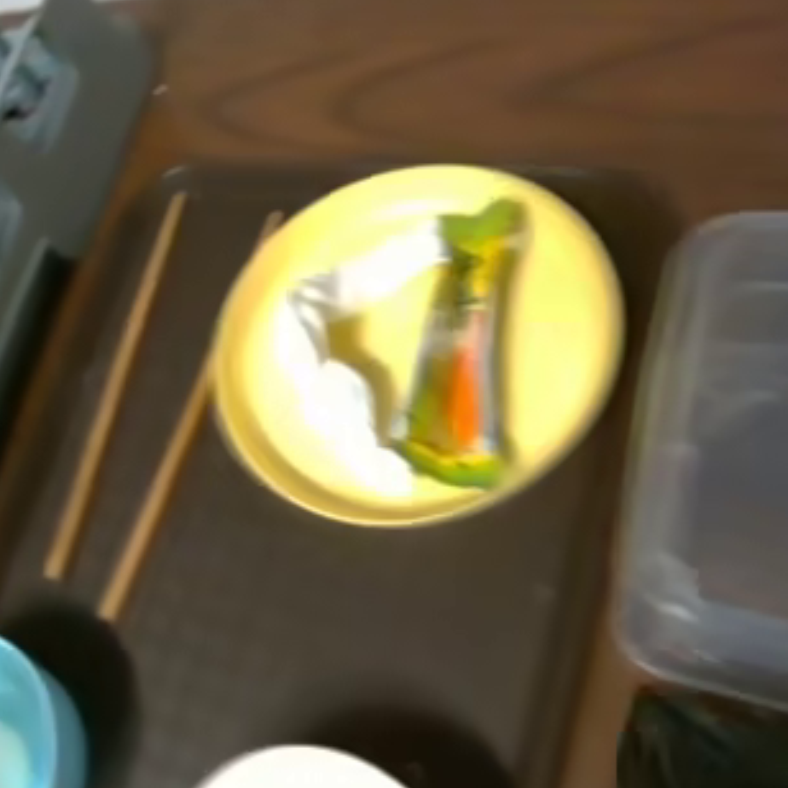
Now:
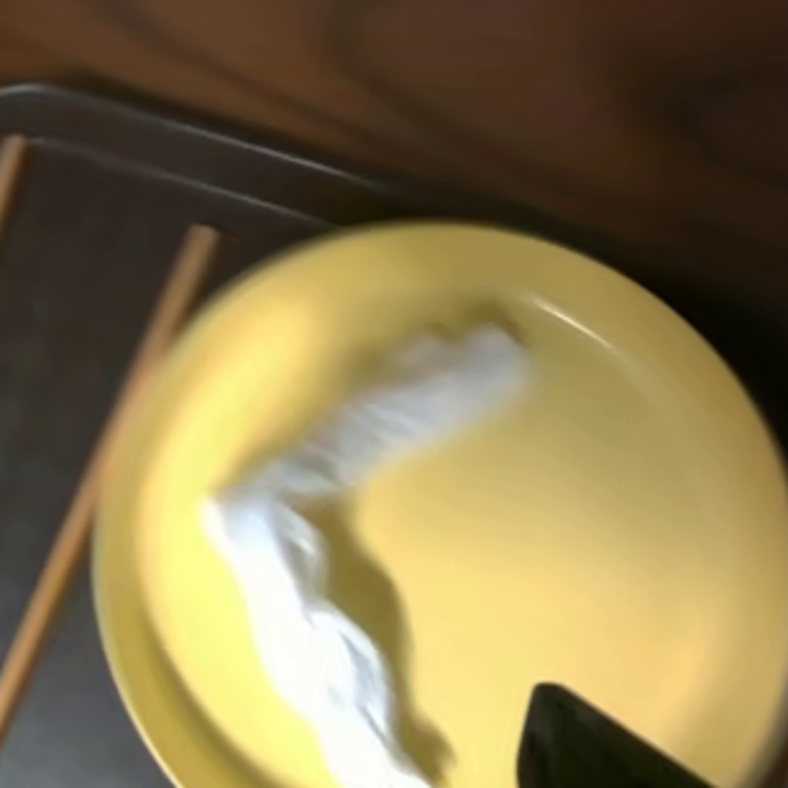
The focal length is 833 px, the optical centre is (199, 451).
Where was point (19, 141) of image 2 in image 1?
[183, 193]
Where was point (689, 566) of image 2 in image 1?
[548, 312]
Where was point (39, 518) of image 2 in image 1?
[189, 371]
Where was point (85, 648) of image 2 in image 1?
[213, 432]
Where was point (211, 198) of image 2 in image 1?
[277, 198]
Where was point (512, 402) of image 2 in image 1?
[443, 255]
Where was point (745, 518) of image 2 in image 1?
[573, 275]
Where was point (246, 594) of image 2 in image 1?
[298, 383]
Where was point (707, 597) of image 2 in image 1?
[558, 325]
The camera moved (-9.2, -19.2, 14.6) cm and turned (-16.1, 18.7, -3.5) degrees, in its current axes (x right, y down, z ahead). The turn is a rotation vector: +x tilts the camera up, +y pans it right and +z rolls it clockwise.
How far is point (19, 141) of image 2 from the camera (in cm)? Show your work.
Same point in image 1: (183, 193)
Lens distortion: small
With the camera's turn undone = (183, 193) rotated by (16.1, -18.7, 3.5) degrees = (-99, -137)
Disparity in y = -137 − 141 = -278 px
Pixels from centre = -137 − 451 = -588 px
Depth = (focal length × move down − pixels from centre × move ahead) ÷ disparity = (833 × (-19.2) − (-588) × 14.6) ÷ (-278) = (-15993.6 − (-8584.8)) ÷ (-278) = -7408.8 ÷ (-278) = 26.7 cm
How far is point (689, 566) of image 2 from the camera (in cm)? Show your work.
Same point in image 1: (548, 312)
Lens distortion: small
With the camera's turn undone = (548, 312) rotated by (16.1, -18.7, 3.5) degrees = (287, 88)
Disparity in y = 88 − 566 = -478 px
Pixels from centre = 88 − 451 = -363 px
Depth = (focal length × move down − pixels from centre × move ahead) ÷ disparity = (833 × (-19.2) − (-363) × 14.6) ÷ (-478) = (-15993.6 − (-5299.8)) ÷ (-478) = -10693.8 ÷ (-478) = 22.4 cm
